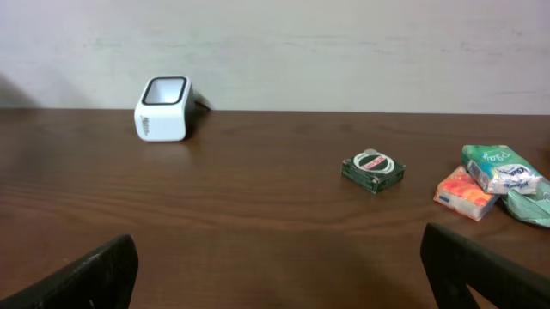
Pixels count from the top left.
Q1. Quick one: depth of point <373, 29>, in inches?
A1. 20.7 in

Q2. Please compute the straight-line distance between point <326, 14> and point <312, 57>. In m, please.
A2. 0.081 m

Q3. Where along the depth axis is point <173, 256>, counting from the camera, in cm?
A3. 29.4 cm

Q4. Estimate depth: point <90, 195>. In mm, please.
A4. 382 mm

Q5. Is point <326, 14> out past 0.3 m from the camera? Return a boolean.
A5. true

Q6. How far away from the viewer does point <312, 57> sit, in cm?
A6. 56.0 cm

